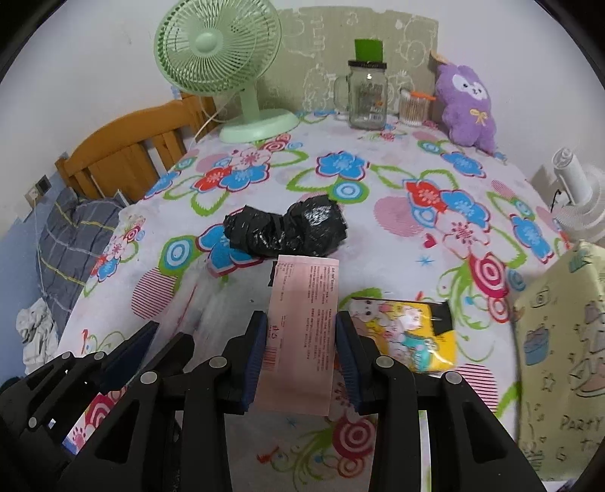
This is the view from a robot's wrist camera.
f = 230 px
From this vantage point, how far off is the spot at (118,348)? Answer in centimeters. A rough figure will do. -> 9cm
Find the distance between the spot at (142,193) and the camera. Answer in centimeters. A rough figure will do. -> 71cm
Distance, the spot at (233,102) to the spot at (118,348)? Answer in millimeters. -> 605mm
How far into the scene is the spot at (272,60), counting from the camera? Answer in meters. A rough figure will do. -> 0.27m
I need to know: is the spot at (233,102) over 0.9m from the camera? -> No
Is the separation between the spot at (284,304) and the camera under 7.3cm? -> No
